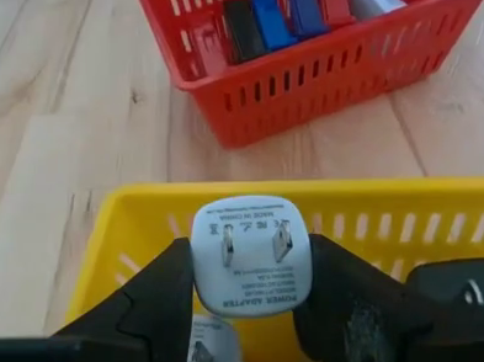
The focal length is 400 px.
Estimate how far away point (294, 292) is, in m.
0.095
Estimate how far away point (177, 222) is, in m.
0.138
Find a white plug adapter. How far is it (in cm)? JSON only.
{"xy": [250, 234], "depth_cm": 9.9}
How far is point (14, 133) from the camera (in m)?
0.258
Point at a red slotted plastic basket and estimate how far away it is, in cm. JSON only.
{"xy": [381, 53], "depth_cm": 18.4}
